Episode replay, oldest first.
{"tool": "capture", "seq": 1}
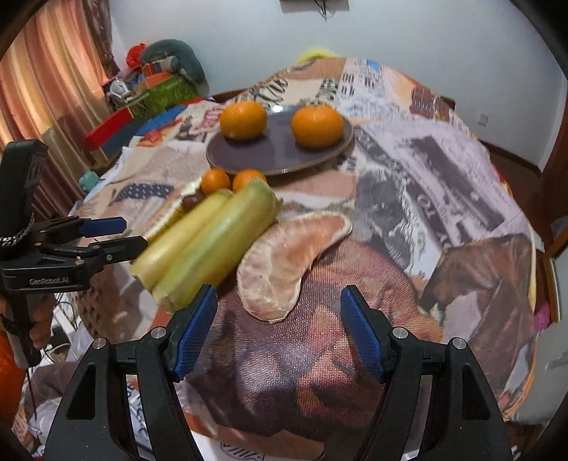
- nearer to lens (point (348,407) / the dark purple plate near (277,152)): point (348,407)
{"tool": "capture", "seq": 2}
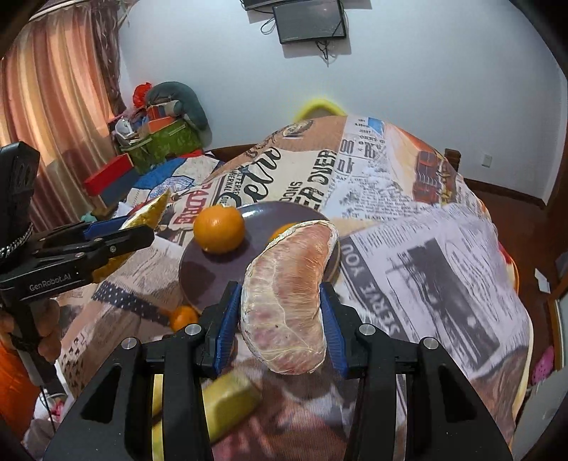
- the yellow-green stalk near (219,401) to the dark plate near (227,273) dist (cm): 15.4
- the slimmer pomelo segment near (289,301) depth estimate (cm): 11.1
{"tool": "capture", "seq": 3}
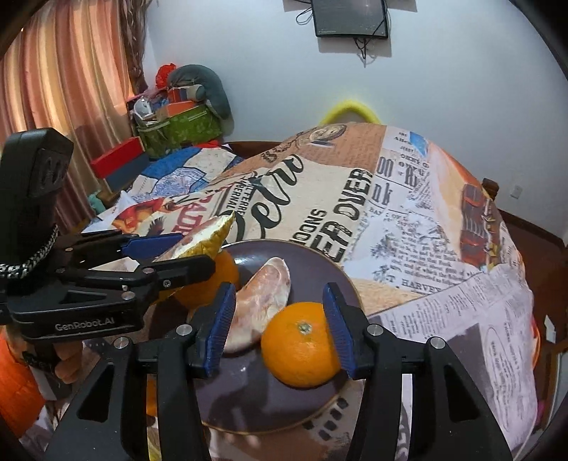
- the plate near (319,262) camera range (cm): 21.2
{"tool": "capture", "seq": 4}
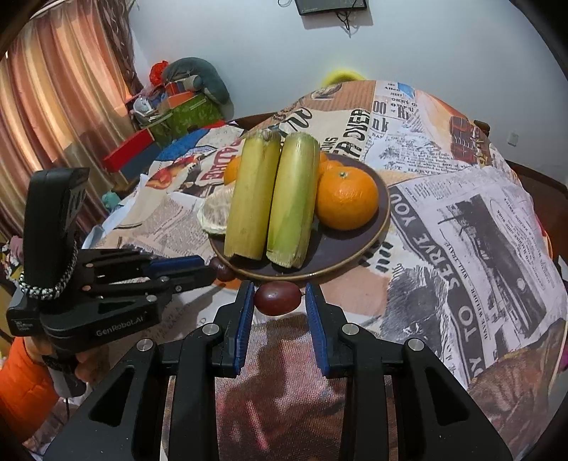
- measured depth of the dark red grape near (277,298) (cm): 11.4
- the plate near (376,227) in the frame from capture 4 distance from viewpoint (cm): 17.4
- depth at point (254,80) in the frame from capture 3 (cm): 120.1
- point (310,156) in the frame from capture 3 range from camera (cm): 40.9
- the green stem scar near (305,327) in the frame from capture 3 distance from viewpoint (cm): 13.3
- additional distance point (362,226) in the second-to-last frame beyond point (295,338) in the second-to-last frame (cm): 15.8
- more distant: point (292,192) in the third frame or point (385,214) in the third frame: point (292,192) in the third frame
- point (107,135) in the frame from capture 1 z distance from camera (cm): 76.0
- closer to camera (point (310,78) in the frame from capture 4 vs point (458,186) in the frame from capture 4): point (458,186) in the frame from capture 4
